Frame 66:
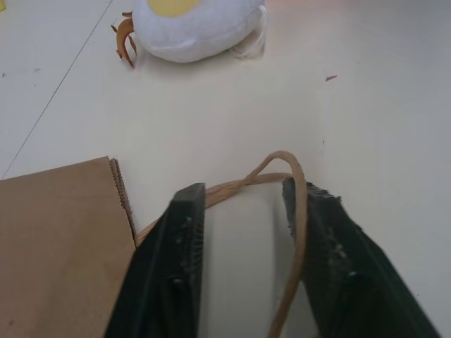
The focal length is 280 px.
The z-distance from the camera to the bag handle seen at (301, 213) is 7.5 centimeters.
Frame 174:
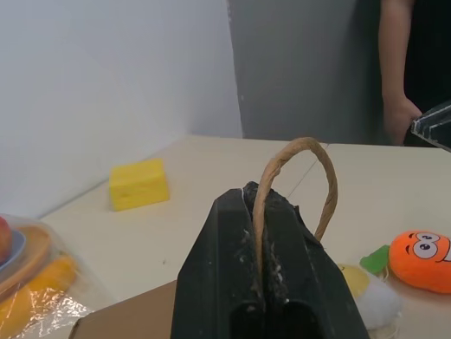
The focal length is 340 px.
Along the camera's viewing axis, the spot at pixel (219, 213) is 7.5 centimeters out.
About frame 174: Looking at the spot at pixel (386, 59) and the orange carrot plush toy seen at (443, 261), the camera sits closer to the orange carrot plush toy seen at (443, 261).
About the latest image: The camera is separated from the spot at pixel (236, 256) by 6.3 centimeters.
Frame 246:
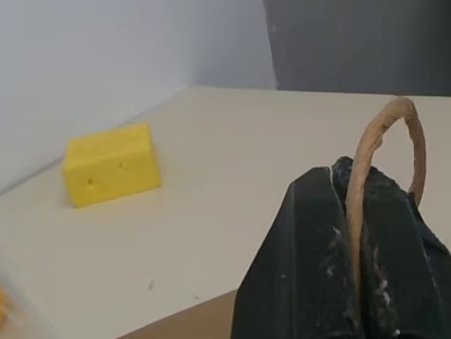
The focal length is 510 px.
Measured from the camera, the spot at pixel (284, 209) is 7.8 centimeters away.
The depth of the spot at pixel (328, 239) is 6.7 centimeters.
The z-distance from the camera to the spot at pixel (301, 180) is 8.2 centimeters.
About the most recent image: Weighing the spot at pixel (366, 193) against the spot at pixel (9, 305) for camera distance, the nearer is the spot at pixel (366, 193).
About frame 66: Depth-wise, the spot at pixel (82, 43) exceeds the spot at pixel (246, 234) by 12.3 centimeters.
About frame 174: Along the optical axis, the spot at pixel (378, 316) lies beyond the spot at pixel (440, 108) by 15.2 centimeters.
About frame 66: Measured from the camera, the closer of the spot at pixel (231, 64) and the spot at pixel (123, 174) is the spot at pixel (123, 174).
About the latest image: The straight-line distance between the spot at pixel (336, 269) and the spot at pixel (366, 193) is 1.6 centimeters.
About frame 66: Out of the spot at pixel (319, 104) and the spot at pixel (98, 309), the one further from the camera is the spot at pixel (319, 104).
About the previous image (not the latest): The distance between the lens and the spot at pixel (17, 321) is 36.7 centimeters.
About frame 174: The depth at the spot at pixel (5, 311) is 36.7 centimeters.
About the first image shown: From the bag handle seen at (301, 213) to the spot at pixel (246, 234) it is 4.1 centimeters.
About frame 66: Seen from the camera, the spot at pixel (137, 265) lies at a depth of 6.5 centimeters.
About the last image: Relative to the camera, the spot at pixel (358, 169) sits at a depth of 7.6 centimeters.
